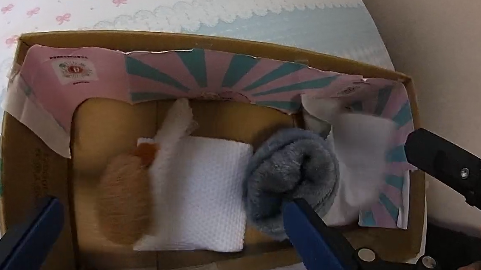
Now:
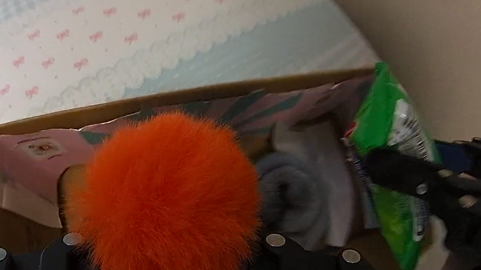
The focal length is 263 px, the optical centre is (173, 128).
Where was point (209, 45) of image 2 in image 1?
[249, 14]
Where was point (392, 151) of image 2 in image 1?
moved
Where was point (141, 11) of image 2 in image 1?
out of view
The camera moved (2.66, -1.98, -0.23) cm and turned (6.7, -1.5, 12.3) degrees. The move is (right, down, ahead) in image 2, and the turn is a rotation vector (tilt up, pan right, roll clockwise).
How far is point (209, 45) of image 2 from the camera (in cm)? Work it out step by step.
Same point in image 1: (249, 14)
Lens distortion: too large to triangulate
Depth by eye ≈ 28.3 cm
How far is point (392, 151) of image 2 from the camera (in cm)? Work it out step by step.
Same point in image 1: it moved, so can't triangulate
Depth by eye ≈ 9.0 cm
